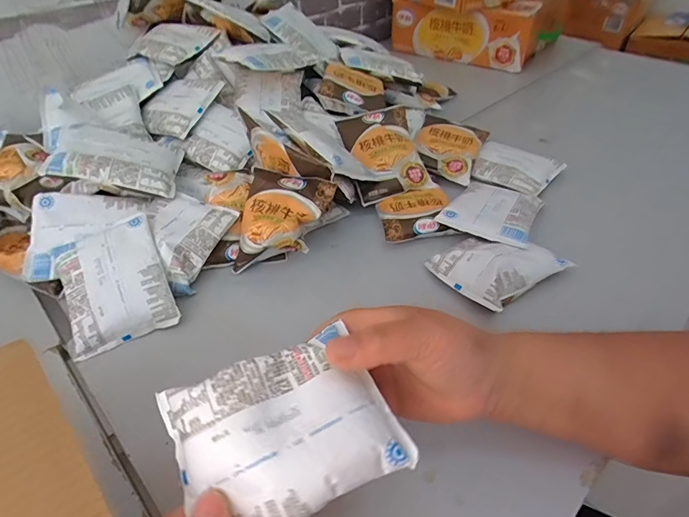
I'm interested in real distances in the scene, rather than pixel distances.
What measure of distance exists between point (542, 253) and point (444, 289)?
0.113 m

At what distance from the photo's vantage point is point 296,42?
2.092 ft

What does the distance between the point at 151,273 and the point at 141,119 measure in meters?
0.264

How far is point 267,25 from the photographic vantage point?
24.80 inches

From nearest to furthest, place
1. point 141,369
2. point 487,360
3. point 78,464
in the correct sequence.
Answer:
point 78,464 → point 487,360 → point 141,369

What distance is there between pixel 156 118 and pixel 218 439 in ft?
1.571

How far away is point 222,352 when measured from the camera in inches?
16.63

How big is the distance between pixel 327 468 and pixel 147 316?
10.21 inches

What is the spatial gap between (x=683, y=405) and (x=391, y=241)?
0.288 meters

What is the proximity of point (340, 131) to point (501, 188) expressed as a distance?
22.1cm

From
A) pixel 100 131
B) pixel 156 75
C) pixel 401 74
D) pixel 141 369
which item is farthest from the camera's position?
pixel 401 74

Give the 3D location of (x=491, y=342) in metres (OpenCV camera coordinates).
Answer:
(0.093, 0.054, 0.269)

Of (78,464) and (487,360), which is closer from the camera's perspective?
(78,464)

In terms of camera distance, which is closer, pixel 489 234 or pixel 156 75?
pixel 489 234

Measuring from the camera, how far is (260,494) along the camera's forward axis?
0.713ft

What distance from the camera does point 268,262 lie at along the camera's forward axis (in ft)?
1.568

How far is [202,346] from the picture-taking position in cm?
41.8

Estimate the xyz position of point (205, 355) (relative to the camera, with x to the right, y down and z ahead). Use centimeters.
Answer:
(-13.7, 9.5, 41.7)

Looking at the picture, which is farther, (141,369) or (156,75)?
(156,75)

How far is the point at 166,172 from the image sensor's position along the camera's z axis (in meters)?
0.488

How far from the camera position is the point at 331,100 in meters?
0.576

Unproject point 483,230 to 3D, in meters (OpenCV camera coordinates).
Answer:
(0.153, -0.030, 0.467)

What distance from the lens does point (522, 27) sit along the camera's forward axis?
0.824 meters
